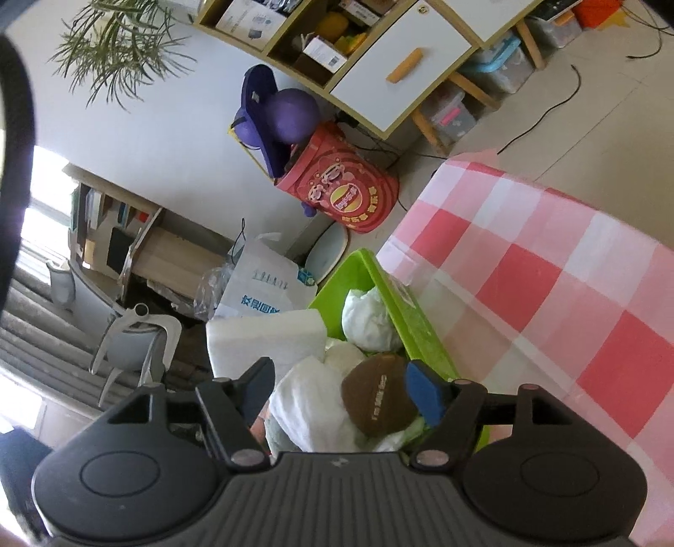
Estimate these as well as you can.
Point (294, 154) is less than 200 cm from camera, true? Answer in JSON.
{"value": true}
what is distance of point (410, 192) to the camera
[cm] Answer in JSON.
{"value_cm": 89.5}
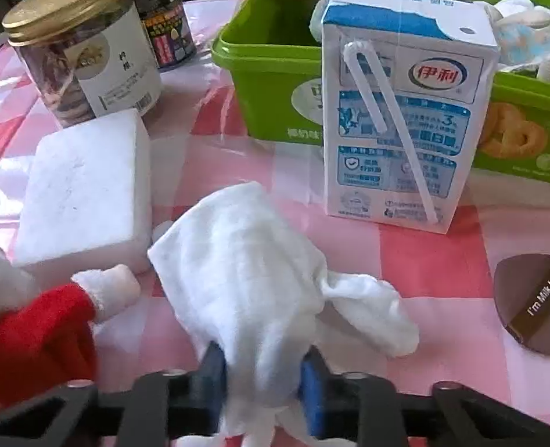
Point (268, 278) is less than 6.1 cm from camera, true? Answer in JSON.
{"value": false}
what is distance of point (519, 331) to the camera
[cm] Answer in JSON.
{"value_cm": 15.5}
